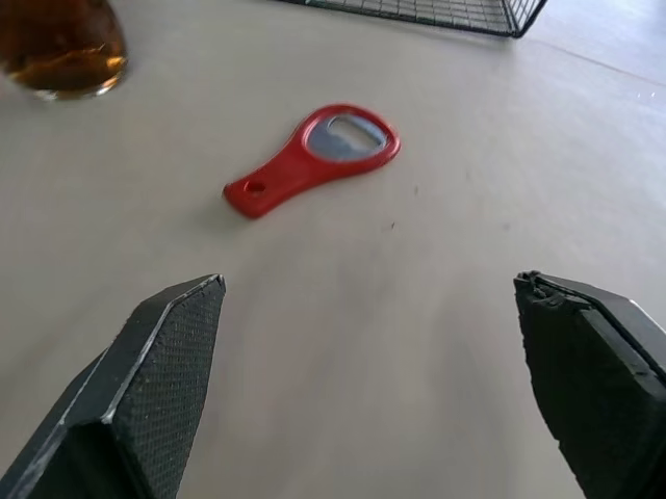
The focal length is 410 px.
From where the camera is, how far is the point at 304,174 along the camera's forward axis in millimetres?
165

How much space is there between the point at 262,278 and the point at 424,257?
0.194 ft

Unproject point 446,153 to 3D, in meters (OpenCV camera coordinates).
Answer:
(0.054, -0.044, 0.189)

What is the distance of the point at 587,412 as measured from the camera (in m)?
0.072

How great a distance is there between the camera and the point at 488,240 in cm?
16.0

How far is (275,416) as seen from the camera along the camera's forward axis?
0.106 m

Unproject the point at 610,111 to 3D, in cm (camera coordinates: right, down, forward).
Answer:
(16.0, -7.8, 23.2)

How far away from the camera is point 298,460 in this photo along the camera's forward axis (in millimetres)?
101

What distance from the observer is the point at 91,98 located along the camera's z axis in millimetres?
180

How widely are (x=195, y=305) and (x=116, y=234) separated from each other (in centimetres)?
7.3

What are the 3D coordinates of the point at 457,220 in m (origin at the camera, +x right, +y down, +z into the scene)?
(0.051, -0.011, 0.165)

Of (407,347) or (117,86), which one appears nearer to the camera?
(407,347)

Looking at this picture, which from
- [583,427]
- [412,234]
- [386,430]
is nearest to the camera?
[583,427]

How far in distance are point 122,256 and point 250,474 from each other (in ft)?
0.265

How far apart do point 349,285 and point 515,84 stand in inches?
6.84

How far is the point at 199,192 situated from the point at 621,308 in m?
0.135

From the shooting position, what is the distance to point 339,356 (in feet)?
0.404

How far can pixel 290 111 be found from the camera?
0.191 m

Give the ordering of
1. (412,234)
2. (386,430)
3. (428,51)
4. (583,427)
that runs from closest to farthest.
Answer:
1. (583,427)
2. (386,430)
3. (412,234)
4. (428,51)

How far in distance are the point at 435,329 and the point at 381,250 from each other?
35 mm

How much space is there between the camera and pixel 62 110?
171 mm

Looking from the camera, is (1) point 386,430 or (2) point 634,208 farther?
(2) point 634,208
